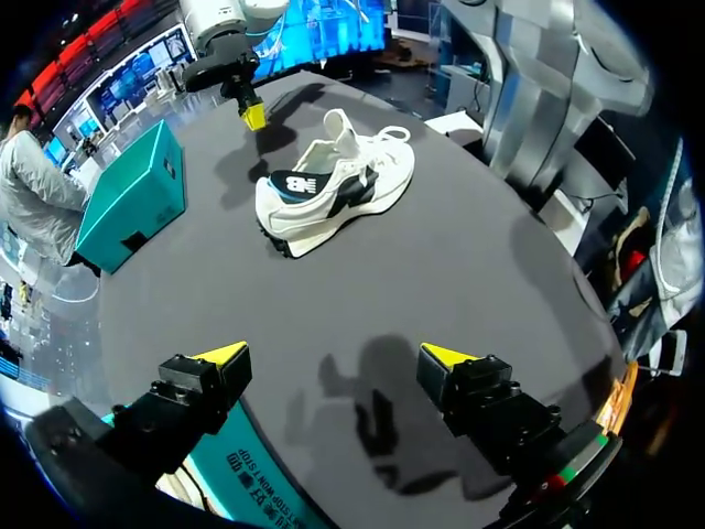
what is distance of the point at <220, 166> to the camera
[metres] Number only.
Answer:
0.486
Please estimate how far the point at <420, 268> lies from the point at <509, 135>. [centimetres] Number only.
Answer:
59.5
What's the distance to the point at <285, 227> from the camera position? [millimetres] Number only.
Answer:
297
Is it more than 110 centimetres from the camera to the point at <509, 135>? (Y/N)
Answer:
N
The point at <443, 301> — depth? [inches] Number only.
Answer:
11.7
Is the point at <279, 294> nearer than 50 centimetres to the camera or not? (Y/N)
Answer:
Y
